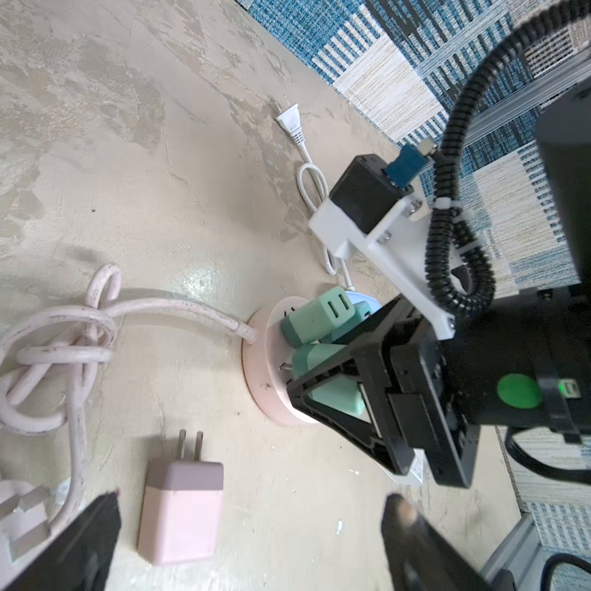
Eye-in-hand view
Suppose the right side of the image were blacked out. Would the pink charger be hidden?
No
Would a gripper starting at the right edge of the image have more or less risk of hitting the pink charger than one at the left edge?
Less
